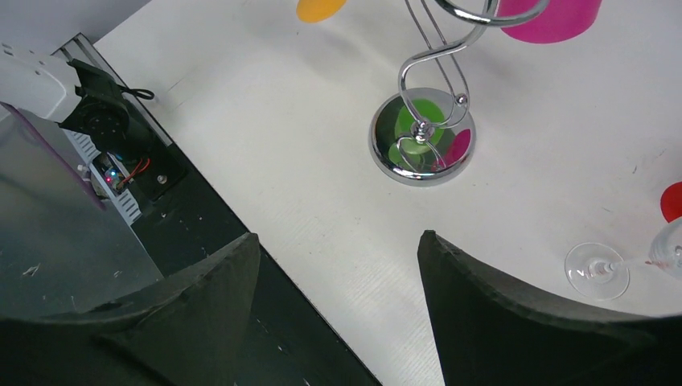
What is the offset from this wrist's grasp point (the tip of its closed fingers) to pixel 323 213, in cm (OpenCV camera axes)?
(-2.3, 0.6, 32.9)

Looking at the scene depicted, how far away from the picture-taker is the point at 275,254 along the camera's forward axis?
47.0 centimetres

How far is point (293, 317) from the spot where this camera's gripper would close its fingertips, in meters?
0.327

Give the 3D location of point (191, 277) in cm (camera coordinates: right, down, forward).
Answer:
(-4.1, 2.2, 9.4)

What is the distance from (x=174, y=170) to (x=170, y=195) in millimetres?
41

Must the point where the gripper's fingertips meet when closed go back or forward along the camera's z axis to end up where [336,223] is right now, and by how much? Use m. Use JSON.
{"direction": "forward", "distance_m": 0.322}

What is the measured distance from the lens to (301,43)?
1.901 ft

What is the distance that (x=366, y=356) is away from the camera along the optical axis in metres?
0.414

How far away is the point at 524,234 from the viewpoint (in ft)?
1.415

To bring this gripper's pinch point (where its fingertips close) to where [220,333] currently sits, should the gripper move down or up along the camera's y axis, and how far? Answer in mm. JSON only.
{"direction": "down", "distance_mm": 22}

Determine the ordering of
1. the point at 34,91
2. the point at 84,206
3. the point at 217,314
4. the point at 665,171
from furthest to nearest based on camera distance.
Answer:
1. the point at 84,206
2. the point at 665,171
3. the point at 34,91
4. the point at 217,314

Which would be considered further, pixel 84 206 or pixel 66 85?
pixel 84 206

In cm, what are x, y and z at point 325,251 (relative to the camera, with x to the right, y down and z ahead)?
(-2.2, 7.3, 46.2)

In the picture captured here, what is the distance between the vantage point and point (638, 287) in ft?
1.294

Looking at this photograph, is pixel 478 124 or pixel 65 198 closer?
pixel 478 124

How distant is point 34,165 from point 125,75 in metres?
0.215

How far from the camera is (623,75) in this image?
0.480 m

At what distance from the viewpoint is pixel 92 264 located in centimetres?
50.5

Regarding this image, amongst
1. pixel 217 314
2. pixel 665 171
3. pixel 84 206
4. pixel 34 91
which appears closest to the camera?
pixel 217 314

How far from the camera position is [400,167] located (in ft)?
1.530

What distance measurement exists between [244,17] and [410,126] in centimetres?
37.8

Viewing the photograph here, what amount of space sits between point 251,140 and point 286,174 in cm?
8.5

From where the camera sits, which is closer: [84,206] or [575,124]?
[575,124]

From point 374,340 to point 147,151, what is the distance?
0.441 meters

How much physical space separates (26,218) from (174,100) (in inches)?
11.75

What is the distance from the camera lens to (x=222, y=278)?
10.2 centimetres

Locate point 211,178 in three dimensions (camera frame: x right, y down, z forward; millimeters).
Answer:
(-195, -27, 522)
